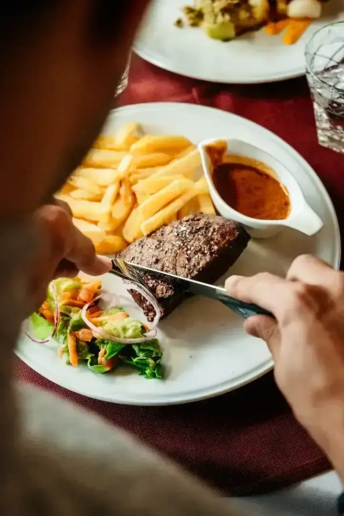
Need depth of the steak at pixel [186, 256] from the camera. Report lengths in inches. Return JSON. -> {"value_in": 23.9}
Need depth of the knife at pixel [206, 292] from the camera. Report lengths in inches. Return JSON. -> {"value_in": 22.8}
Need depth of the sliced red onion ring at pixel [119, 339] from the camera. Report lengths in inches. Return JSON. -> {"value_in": 22.5}
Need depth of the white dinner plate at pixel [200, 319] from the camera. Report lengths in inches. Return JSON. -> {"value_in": 23.6}
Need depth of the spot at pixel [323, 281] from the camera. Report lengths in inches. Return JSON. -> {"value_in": 19.1}
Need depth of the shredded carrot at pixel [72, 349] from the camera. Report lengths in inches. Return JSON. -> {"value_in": 22.9}
